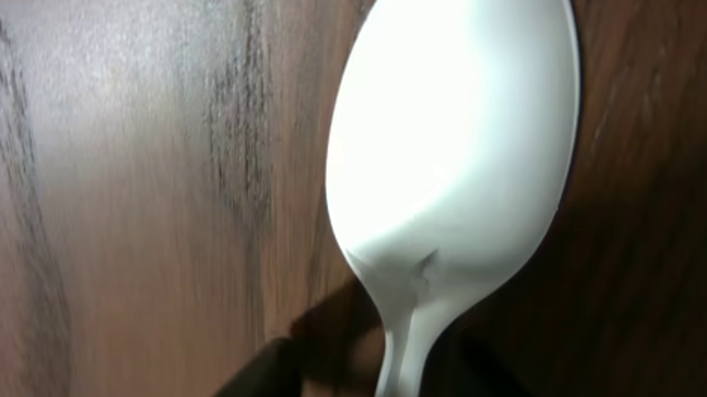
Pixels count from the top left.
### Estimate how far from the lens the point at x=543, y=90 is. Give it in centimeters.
That's 7.0 centimeters.

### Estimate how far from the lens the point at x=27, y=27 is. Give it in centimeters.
That's 7.9 centimeters.

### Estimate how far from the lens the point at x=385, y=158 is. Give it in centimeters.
That's 7.7 centimeters.

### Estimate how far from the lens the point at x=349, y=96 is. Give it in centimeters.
That's 7.5 centimeters.

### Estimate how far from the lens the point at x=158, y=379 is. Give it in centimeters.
That's 10.9 centimeters.

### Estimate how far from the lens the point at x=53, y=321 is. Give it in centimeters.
That's 10.5 centimeters.

